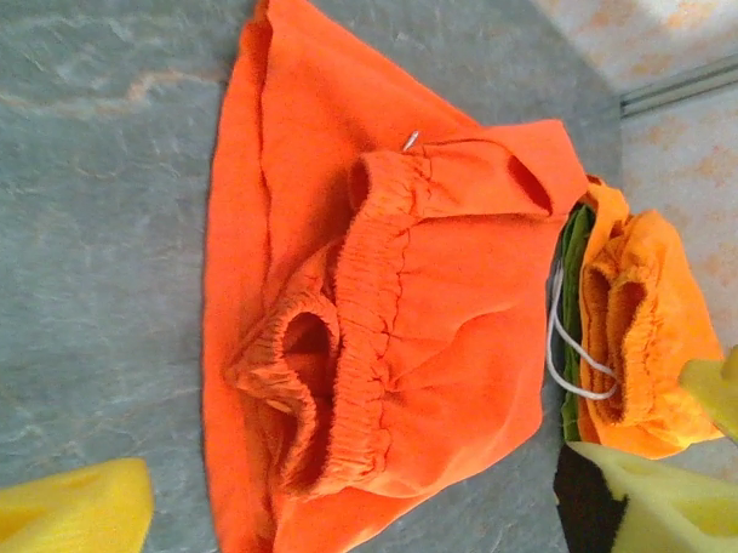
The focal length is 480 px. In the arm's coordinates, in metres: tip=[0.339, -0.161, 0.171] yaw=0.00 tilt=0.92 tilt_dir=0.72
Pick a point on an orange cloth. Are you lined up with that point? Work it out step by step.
Orange cloth: at (376, 273)
Where the gripper would land if lowered straight down: (101, 401)
Error right in the picture ≈ 0.126 m
Error up in the picture ≈ 0.063 m
Picture right, in the arm's axes = (cos(yaw), sin(yaw)) = (cos(0.00), sin(0.00)) = (1.000, 0.000)
Picture up, in the arm's axes = (-sin(yaw), cos(yaw)) = (0.000, 1.000)
Move = error right · picture right + error up · picture up = 0.126 · (1.000, 0.000) + 0.063 · (0.000, 1.000) = (0.126, 0.063) m
Goal = tip + move = (0.339, -0.161) + (0.126, 0.063) = (0.465, -0.098) m
Length of the move = √(0.126² + 0.063²) = 0.141 m
Lined up (within 0.02 m)? 0.141 ≥ 0.02, so no
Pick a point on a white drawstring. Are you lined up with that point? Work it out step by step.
White drawstring: at (556, 324)
Where the gripper would land if lowered straight down: (101, 401)
Error right in the picture ≈ 0.426 m
Error up in the picture ≈ 0.040 m
Picture right, in the arm's axes = (cos(yaw), sin(yaw)) = (cos(0.00), sin(0.00)) = (1.000, 0.000)
Picture up, in the arm's axes = (-sin(yaw), cos(yaw)) = (0.000, 1.000)
Move = error right · picture right + error up · picture up = 0.426 · (1.000, 0.000) + 0.040 · (0.000, 1.000) = (0.426, 0.040) m
Goal = tip + move = (0.339, -0.161) + (0.426, 0.040) = (0.765, -0.121) m
Length of the move = √(0.426² + 0.040²) = 0.428 m
Lined up (within 0.02 m)? 0.428 ≥ 0.02, so no
